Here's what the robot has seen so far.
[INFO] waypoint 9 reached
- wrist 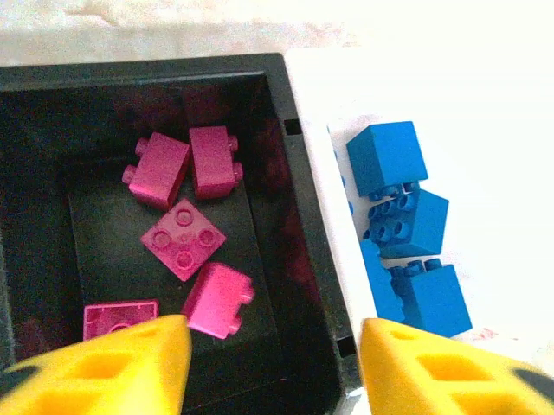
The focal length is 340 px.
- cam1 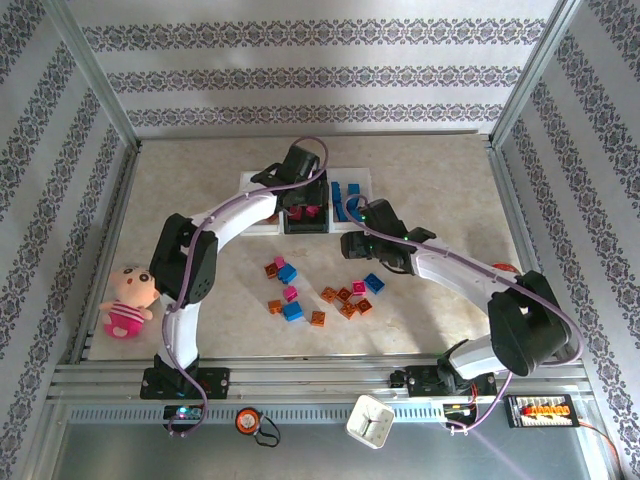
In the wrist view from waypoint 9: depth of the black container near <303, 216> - 13.5 centimeters
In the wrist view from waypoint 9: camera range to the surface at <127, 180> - 16.6 centimeters
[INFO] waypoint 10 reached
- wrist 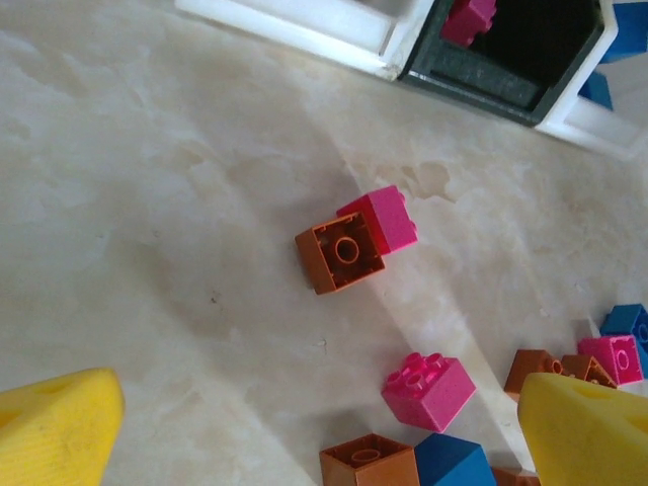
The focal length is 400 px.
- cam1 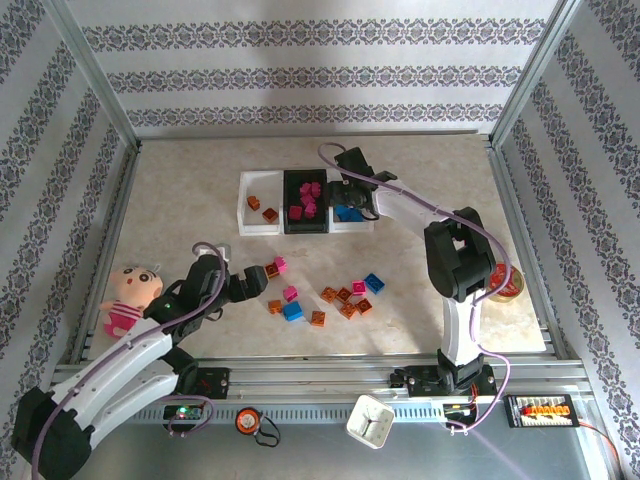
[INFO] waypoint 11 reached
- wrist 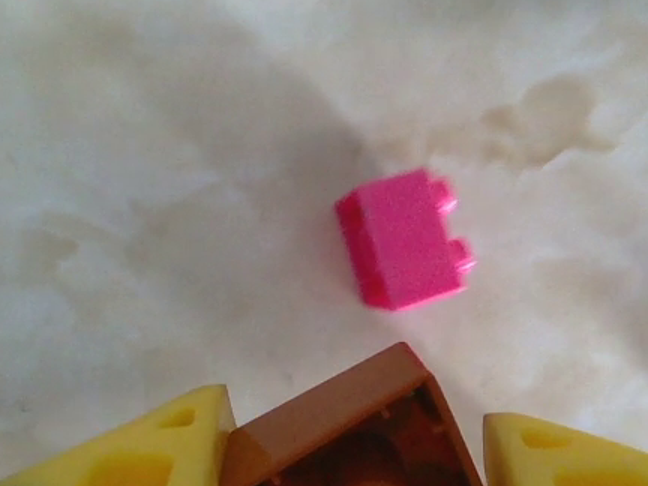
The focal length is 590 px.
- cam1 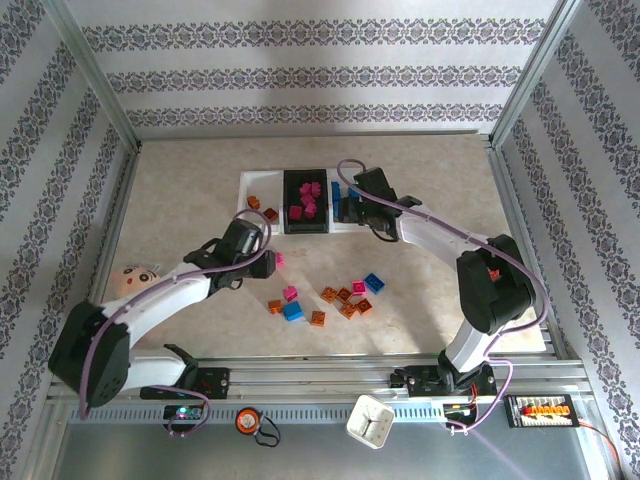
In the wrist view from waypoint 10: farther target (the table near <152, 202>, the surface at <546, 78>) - The surface at <546, 78>
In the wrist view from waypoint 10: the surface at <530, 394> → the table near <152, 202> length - 15.8 centimeters
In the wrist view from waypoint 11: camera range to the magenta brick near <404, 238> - 14.0 centimeters
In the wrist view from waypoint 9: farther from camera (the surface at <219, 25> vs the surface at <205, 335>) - The surface at <219, 25>
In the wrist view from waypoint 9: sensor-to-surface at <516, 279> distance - 25.1 centimeters
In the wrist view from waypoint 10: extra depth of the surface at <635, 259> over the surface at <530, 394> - 26.4 centimeters
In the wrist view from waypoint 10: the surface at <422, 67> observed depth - 22.2 centimeters
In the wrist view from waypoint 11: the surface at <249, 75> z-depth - 16.9 centimeters
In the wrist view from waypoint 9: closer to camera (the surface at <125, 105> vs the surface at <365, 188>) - The surface at <125, 105>
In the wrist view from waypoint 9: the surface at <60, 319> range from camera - 14.0 centimeters
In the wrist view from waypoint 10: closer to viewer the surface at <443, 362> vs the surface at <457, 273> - The surface at <443, 362>
